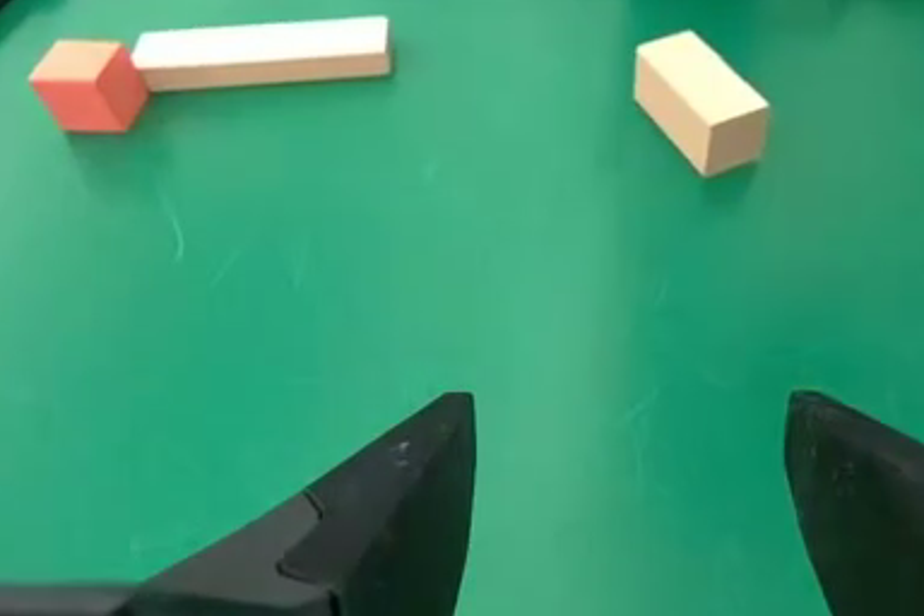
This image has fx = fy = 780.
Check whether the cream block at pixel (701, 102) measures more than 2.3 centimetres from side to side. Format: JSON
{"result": true}
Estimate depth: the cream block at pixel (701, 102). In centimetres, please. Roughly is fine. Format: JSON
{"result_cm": 32}
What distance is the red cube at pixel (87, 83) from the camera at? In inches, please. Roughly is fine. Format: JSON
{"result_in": 13}
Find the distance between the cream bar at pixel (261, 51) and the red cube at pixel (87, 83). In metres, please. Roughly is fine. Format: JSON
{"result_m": 0.07}
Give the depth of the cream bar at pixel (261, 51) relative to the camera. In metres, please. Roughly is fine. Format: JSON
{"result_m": 0.37}
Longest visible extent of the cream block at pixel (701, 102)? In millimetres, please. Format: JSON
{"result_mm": 71}
